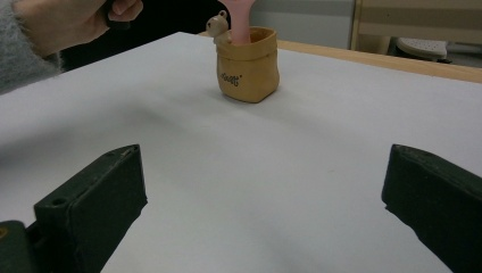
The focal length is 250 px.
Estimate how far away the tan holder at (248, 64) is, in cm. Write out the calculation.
True size ≈ 7.5 cm
Edge pixels: (217, 67), (276, 64)
Size in the image = √((276 - 217)² + (67 - 64)²) = 59 px
Distance from the camera = focal length × true size / size in the image = 250 × 7.5 / 59 = 31.8 cm
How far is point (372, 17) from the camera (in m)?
1.25
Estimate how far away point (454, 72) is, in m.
0.34
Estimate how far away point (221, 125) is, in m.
0.29
